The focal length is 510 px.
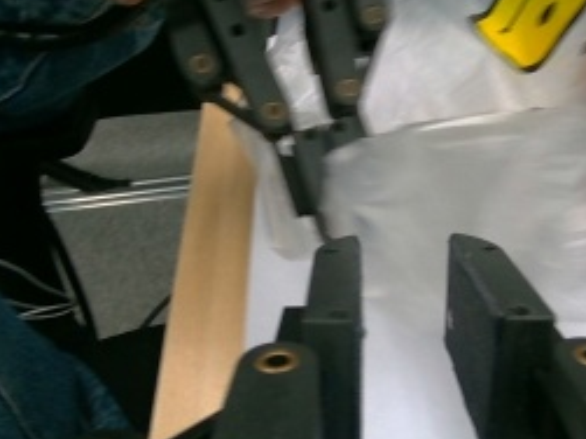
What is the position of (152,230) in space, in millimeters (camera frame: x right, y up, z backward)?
(-342, -28, -1322)

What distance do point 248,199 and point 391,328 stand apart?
5.36 inches

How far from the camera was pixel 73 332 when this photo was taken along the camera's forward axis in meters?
0.380

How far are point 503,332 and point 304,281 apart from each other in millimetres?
188

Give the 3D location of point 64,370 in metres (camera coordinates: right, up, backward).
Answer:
(-0.129, -0.087, -0.305)

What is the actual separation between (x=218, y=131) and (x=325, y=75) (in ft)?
0.733

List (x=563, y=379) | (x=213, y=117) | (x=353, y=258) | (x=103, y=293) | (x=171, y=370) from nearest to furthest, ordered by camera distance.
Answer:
(x=563, y=379), (x=353, y=258), (x=171, y=370), (x=213, y=117), (x=103, y=293)

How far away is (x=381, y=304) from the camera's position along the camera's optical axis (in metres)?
0.239

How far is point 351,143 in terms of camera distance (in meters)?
0.173

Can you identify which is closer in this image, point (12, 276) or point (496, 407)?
point (496, 407)

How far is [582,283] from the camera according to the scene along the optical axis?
21.9 centimetres

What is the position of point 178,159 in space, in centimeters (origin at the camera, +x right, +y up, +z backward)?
(-31.6, 16.6, -150.0)

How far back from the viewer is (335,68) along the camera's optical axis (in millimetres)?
177

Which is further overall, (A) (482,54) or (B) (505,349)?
(A) (482,54)

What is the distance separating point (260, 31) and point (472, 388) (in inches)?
5.07

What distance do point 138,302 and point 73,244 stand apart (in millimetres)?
276

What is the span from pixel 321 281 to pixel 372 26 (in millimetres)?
114

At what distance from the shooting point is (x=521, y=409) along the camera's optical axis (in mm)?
74

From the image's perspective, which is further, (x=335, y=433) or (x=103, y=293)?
(x=103, y=293)

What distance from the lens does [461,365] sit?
0.299ft

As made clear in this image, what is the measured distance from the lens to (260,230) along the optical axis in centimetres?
28.8

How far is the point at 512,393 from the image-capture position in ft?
0.241

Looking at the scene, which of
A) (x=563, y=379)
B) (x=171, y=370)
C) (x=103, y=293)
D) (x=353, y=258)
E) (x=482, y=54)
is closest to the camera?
(x=563, y=379)
